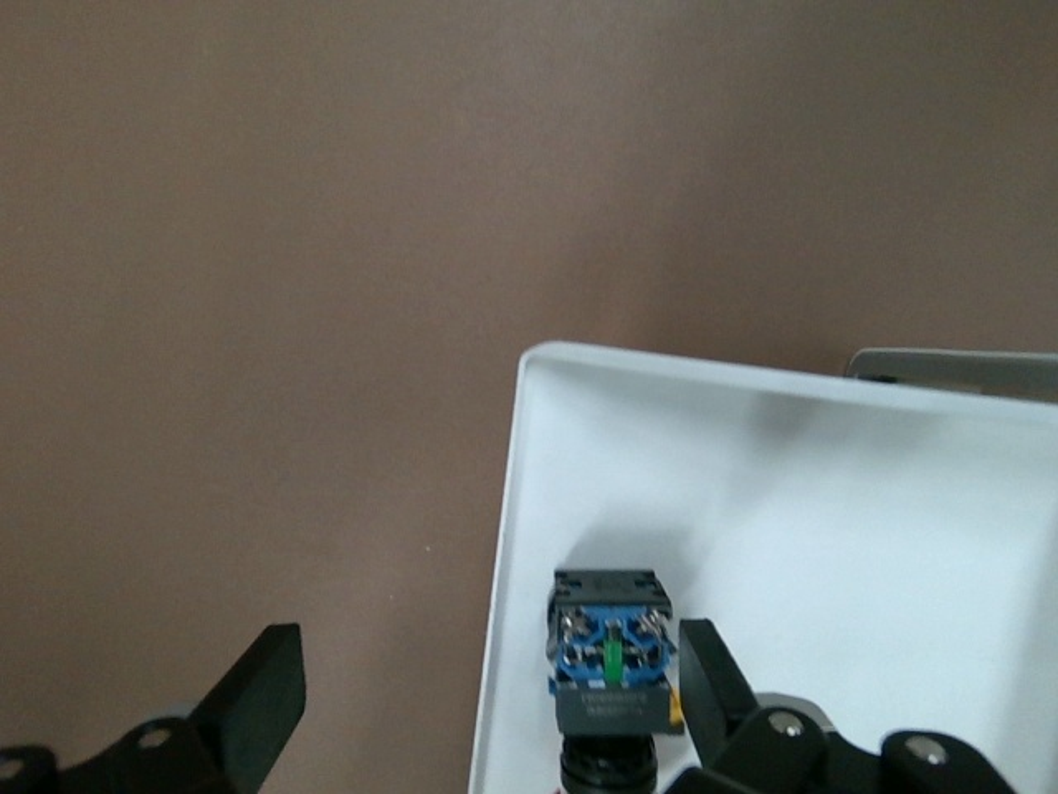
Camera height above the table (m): 0.347
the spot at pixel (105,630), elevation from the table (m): 0.000
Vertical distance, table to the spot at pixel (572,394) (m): 0.153
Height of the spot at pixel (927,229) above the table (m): 0.000
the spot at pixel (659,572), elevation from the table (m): 0.147
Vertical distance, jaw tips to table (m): 0.192
